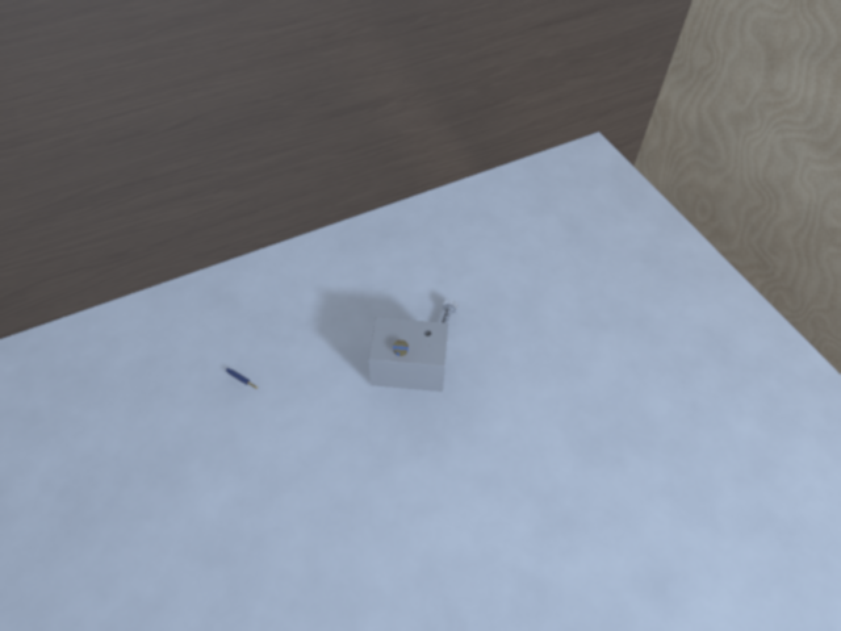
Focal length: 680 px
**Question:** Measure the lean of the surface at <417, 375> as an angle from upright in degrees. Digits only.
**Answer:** 0

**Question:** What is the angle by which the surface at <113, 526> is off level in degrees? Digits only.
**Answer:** 0

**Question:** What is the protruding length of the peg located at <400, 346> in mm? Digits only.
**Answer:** 7

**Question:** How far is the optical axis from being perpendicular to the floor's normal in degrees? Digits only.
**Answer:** 54

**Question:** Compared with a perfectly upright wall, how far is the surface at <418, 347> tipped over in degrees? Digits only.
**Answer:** 90

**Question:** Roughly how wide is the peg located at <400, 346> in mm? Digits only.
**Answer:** 17

